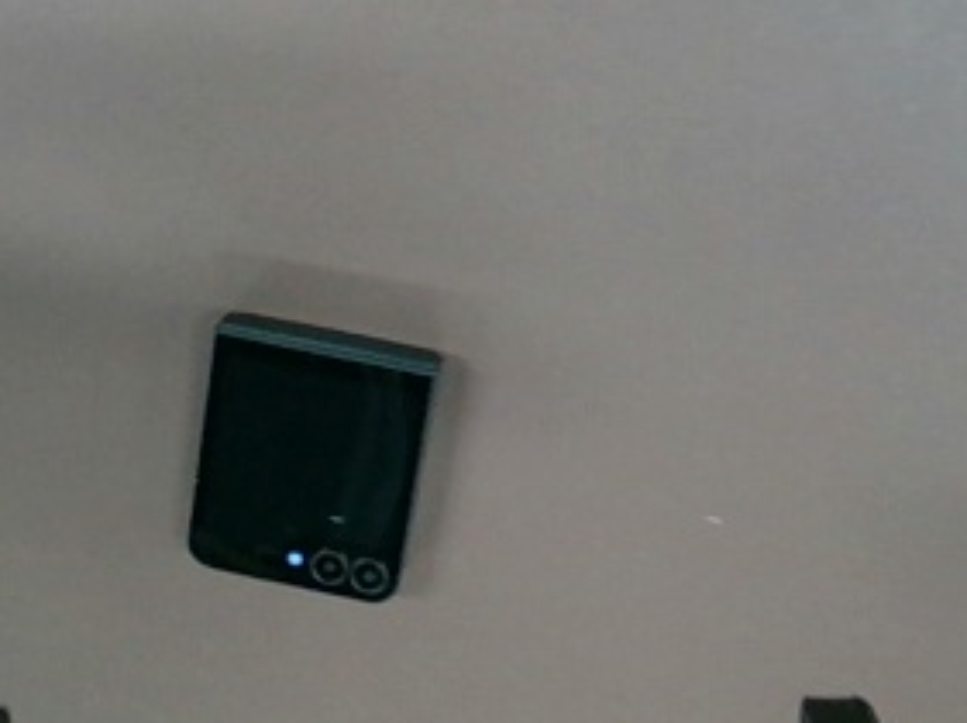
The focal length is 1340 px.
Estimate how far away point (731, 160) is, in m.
0.408
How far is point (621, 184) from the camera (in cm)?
41.2
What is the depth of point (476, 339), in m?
0.426
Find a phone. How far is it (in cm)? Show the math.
Position in the image: (311, 456)
Edge pixels: (282, 581), (332, 331)
Size in pixels = sqrt((332 - 282)^2 + (581 - 331)^2) = 255 px
Actual size ≈ 8.5 cm
Depth = focal length * actual size / size in pixels = 1340 * 8.5 / 255 = 44.7 cm
